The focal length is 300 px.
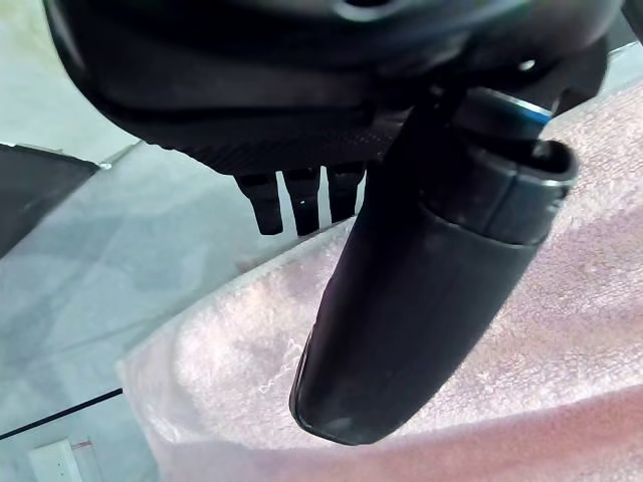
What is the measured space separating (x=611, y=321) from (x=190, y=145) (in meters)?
0.161

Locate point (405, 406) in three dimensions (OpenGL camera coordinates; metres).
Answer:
(0.017, -0.037, -0.073)

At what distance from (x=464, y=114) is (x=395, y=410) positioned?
65 millimetres

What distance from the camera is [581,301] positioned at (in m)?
0.127

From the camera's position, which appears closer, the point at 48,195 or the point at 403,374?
the point at 403,374

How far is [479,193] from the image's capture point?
47mm

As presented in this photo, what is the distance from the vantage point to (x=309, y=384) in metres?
0.076

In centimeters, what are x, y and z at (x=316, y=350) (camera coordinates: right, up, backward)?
(-0.5, -2.4, -7.4)

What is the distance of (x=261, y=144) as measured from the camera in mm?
66

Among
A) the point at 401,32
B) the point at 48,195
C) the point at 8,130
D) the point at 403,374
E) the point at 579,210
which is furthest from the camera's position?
the point at 48,195

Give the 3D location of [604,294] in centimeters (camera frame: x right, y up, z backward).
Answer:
(10.9, -1.7, -12.3)

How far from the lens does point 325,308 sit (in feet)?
0.234

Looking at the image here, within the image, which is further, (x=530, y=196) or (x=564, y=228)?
(x=564, y=228)

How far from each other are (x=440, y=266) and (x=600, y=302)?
0.117 metres

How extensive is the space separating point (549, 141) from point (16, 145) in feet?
1.194

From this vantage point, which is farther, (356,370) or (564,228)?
(564,228)

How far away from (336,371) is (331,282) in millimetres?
20

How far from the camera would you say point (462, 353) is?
6.6 cm

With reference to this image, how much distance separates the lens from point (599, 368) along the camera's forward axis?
0.121 m

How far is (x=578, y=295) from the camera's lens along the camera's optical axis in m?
0.128

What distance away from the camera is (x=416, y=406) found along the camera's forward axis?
0.074 meters

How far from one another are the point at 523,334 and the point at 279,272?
0.423 ft

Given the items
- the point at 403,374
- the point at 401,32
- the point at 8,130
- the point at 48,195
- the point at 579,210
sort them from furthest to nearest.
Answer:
the point at 48,195 > the point at 8,130 > the point at 579,210 > the point at 403,374 > the point at 401,32
